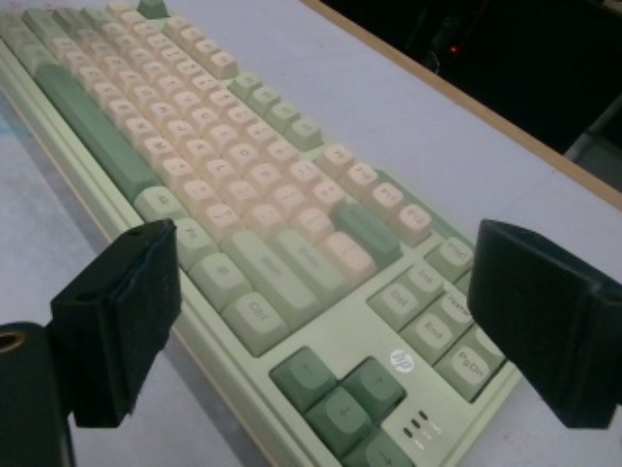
For this photo, is the keyboard at pixel (201, 125) or the surface at (457, 419) closer to the camera?
=> surface at (457, 419)
For the surface at (465, 20) and the surface at (337, 39), how much farther from the camera is the first in centimeters? Digits only.
=> 132.2
How far into the scene is the surface at (387, 166), counting from the camera in centimeters? Digits only.
=> 32.6
I'm trying to figure out if the surface at (348, 47) or the surface at (611, 269) is closer to the camera. Which?
=> surface at (611, 269)
The keyboard at pixel (201, 125) is how far from the surface at (611, 269) in centimeters? Digits only.
=> 30.8
Report the depth value at the surface at (78, 30). Report lengths in centimeters. Digits only.
=> 27.3
What's the straight distance from the surface at (337, 39) over to the surface at (348, 47) in centimeters? Digits only.
=> 2.1
